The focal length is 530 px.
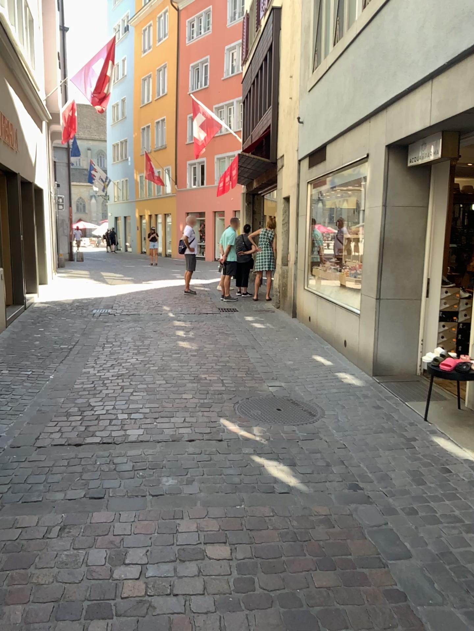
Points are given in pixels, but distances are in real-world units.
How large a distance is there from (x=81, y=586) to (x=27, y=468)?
49.3 inches

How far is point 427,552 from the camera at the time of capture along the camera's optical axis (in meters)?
2.40

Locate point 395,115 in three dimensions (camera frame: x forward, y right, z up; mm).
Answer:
(4633, 1374, 1734)

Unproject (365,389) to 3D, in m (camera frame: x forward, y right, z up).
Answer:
(4.88, 1.17, -0.70)

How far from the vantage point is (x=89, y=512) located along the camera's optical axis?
104 inches

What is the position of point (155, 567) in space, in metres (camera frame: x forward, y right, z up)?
(2.21, -0.34, -1.06)

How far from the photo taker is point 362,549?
94.3 inches

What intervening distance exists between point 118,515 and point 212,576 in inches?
26.6

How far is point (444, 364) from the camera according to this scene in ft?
13.2

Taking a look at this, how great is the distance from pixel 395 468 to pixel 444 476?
0.93 feet

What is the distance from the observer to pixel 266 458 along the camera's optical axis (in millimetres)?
3348

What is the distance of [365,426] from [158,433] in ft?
5.02

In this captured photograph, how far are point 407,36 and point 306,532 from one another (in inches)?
151

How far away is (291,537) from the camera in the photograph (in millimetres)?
2457

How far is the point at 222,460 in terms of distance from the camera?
3.29 meters

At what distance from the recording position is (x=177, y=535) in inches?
96.3

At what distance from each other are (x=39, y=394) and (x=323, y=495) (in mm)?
2726

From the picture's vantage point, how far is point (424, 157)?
4.43 meters
